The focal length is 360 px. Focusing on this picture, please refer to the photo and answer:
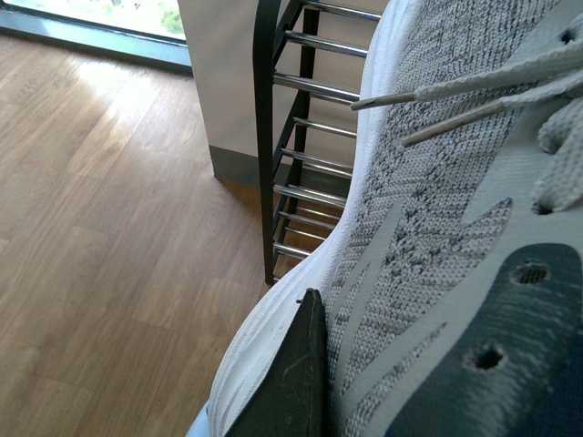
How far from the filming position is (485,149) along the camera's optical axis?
0.071m

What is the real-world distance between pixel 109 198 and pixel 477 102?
0.832m

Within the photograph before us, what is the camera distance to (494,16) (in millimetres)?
84

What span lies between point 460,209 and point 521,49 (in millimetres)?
38

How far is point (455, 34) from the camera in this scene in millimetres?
92

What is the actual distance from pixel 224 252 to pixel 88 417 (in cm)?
35.6

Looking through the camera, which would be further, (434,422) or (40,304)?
(40,304)

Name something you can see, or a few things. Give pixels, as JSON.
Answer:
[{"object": "rack", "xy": [301, 137]}]

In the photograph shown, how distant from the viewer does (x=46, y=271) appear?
0.693 metres

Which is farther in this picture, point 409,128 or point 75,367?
point 75,367

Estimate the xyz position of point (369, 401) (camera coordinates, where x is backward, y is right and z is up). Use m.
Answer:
(-0.062, 0.013, -0.031)

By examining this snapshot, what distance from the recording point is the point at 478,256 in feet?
0.207

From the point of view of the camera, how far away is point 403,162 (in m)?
0.087

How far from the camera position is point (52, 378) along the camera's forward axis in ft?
1.991

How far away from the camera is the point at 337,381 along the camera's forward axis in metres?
0.072

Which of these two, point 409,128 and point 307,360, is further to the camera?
point 409,128

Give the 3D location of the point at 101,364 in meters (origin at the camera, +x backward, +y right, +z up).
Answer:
(-0.621, -0.327, -0.243)
